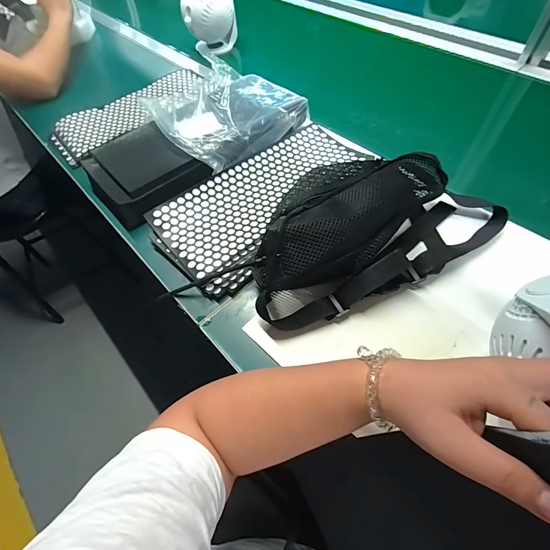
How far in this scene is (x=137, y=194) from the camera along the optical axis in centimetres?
42.9

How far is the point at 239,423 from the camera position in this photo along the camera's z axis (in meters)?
0.252

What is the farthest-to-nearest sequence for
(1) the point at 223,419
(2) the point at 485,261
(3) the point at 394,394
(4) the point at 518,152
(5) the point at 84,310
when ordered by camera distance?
1. (5) the point at 84,310
2. (4) the point at 518,152
3. (2) the point at 485,261
4. (1) the point at 223,419
5. (3) the point at 394,394

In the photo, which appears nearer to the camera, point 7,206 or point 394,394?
point 394,394

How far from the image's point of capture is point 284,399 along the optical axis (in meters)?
0.246

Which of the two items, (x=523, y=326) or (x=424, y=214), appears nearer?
(x=523, y=326)

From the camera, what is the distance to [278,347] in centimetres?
33.4

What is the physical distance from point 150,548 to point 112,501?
3.8 centimetres

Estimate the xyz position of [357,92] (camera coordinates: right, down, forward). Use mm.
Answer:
(254, -566, 953)

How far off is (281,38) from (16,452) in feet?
5.186

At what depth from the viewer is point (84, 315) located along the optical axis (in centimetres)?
123.7

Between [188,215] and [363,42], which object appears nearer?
[188,215]

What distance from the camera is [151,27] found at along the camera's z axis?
5.585ft

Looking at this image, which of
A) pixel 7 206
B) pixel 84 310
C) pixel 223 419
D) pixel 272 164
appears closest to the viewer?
pixel 223 419

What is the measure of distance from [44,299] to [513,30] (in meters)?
1.833

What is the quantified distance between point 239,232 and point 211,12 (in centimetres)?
59.3

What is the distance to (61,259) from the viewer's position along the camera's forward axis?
127.9cm

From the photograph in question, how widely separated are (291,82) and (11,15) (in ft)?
2.448

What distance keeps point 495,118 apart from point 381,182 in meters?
0.610

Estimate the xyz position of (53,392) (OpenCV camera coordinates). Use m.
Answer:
(-0.811, 0.432, 1.127)

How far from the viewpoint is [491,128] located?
77.1cm

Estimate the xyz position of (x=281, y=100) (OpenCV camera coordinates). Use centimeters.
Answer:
(1.1, -30.3, 53.4)

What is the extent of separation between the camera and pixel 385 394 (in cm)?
20.9
